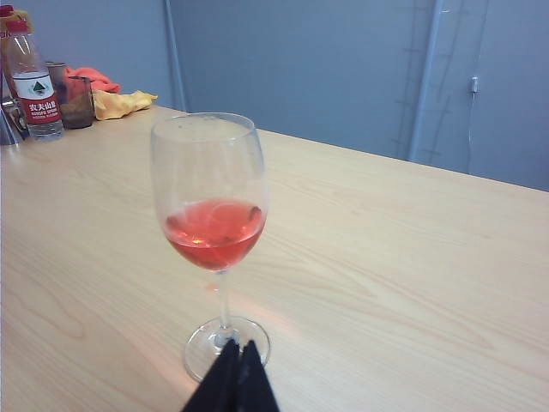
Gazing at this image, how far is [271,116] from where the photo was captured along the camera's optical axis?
2179 millimetres

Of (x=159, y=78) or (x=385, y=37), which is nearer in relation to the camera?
(x=385, y=37)

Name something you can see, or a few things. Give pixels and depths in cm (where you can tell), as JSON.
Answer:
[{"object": "water bottle", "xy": [33, 81]}, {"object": "dark cup", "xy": [78, 102], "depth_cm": 86.9}]

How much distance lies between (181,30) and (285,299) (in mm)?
2287

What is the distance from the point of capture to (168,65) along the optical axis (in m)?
2.330

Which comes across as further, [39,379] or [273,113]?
[273,113]

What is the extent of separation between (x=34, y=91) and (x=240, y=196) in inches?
27.84

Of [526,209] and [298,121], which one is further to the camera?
[298,121]

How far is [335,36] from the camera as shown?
1.803 meters

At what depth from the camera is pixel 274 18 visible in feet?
6.325

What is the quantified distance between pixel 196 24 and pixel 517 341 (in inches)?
90.25

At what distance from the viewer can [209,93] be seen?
2.381m

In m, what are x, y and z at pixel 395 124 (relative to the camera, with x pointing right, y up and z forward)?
(0.541, 0.371, 1.815)

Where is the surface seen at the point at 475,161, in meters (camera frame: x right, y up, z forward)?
(0.837, 0.183, 1.672)

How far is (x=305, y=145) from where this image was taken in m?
0.776

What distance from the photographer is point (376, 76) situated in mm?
1775

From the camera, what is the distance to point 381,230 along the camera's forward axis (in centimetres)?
50.3

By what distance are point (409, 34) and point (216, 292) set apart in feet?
5.192
